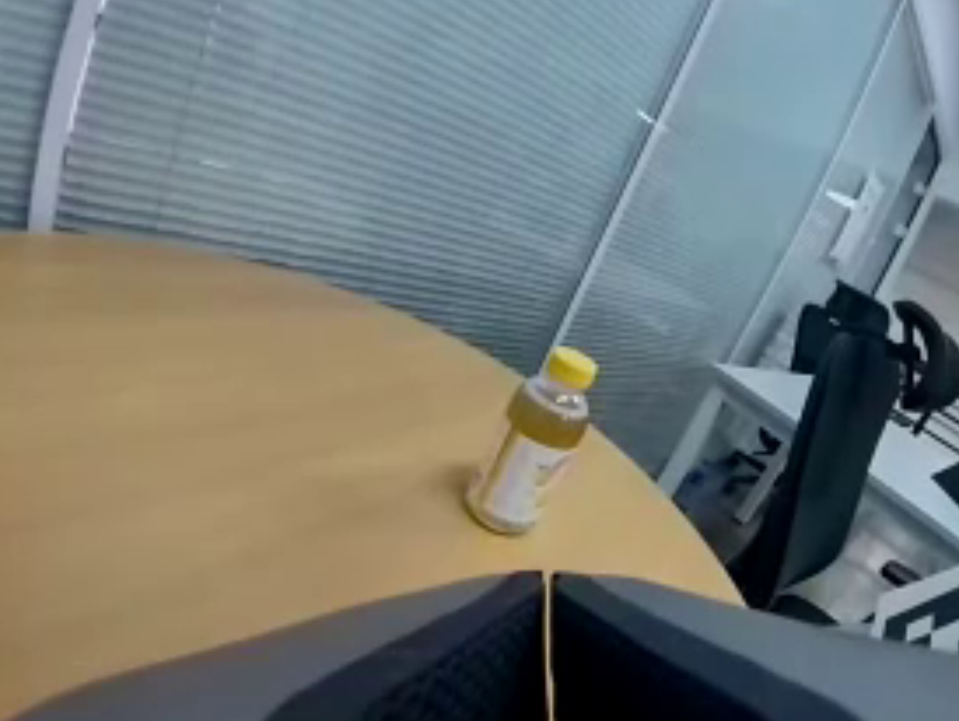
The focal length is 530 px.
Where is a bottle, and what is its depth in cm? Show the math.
Location: (505, 495)
Endpoints: (492, 526), (580, 351)
Size in pixels = √((580 - 492)² + (526 - 351)²) = 196 px
True size ≈ 17.0 cm
Depth = focal length · true size / size in pixels = 530 · 17.0 / 196 = 46.0 cm
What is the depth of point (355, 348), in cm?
65.9
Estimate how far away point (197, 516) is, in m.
0.32
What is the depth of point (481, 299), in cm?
115.1
